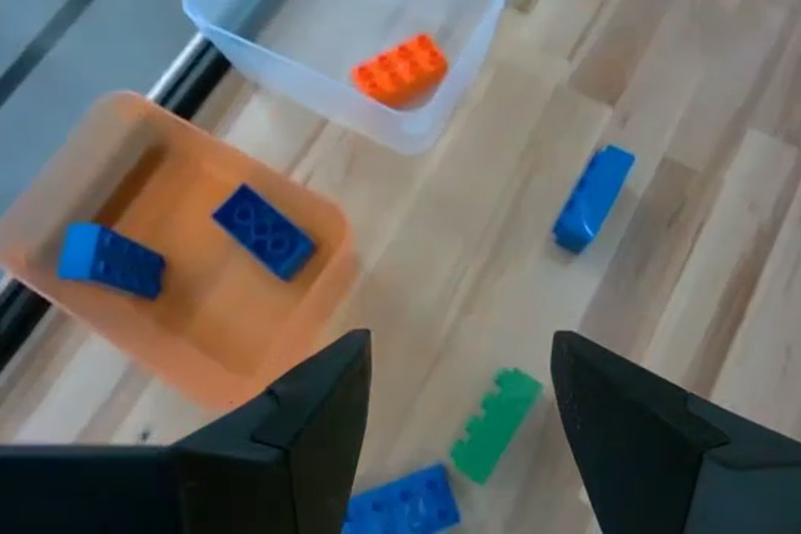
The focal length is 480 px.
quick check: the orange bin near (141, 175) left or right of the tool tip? Left.
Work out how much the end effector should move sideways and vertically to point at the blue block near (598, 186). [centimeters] 9.6 cm to the right, then 0.3 cm up.
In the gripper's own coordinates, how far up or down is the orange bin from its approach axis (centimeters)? 0.3 cm up.
